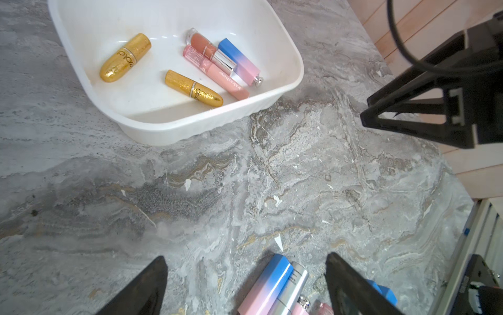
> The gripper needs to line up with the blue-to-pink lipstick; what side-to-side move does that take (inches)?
0.4 inches left
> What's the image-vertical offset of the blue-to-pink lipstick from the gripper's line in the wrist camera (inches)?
3.8 inches up
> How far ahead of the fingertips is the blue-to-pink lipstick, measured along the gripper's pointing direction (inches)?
9.1 inches
